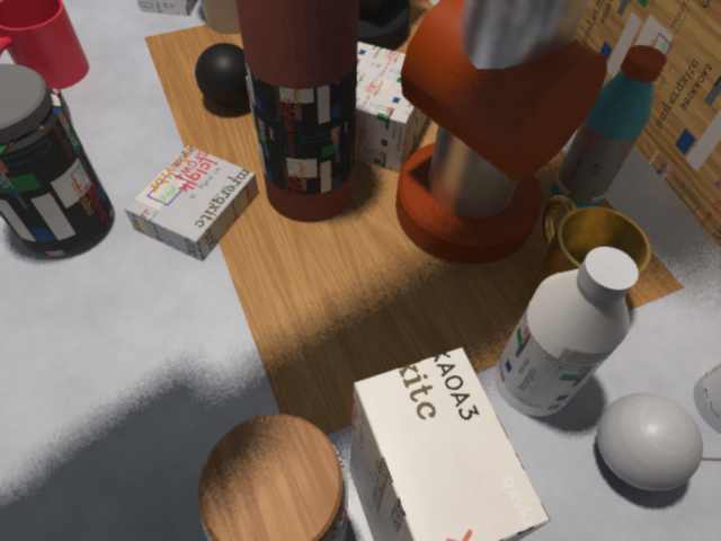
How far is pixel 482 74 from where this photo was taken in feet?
1.27

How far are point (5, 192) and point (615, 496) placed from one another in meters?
0.52

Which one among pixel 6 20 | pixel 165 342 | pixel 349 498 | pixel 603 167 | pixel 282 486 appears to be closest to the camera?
pixel 282 486

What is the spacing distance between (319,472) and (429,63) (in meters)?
0.29

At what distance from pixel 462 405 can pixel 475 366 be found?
19.4 cm

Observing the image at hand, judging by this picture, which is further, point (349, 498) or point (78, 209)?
point (78, 209)

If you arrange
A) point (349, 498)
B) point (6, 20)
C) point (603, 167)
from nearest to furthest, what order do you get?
point (349, 498)
point (603, 167)
point (6, 20)

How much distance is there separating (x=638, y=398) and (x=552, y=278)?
11.1cm

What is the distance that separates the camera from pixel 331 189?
51.3 centimetres

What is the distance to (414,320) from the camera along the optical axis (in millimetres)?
483

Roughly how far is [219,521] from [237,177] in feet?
1.11

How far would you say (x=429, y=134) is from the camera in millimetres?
617

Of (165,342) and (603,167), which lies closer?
(165,342)

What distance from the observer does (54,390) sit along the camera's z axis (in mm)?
439

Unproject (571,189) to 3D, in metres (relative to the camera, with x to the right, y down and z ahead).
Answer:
(0.204, -0.078, 0.541)

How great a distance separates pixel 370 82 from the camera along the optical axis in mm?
558

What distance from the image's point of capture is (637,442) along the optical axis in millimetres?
371

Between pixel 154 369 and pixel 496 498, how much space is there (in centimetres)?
30.5

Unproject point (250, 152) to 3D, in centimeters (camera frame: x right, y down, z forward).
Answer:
(-11.6, -12.5, 59.2)

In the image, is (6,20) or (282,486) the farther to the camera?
(6,20)

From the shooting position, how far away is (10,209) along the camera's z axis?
45.1cm

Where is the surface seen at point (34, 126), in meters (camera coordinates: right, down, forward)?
(-0.240, -0.106, 0.411)

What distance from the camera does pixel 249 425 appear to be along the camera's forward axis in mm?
301
